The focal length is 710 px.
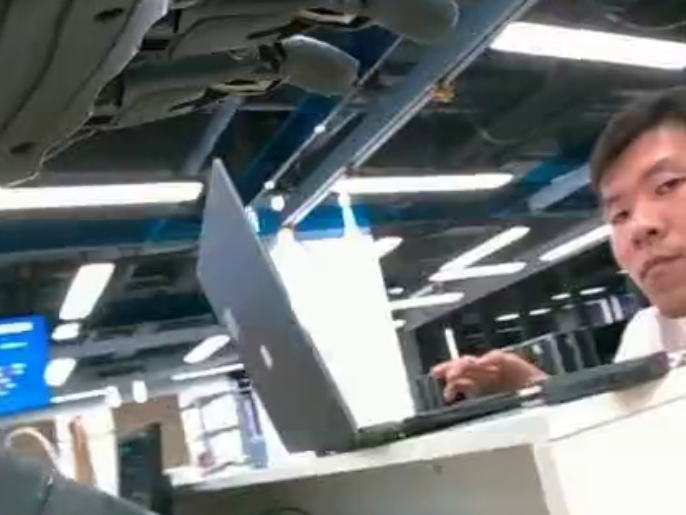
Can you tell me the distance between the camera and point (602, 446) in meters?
0.364

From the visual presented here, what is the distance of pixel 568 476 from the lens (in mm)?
352

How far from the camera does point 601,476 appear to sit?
0.359m

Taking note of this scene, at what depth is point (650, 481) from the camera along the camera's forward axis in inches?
14.51

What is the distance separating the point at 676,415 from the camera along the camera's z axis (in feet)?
1.271

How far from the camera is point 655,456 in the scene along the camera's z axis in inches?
14.71

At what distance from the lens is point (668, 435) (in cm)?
38.1
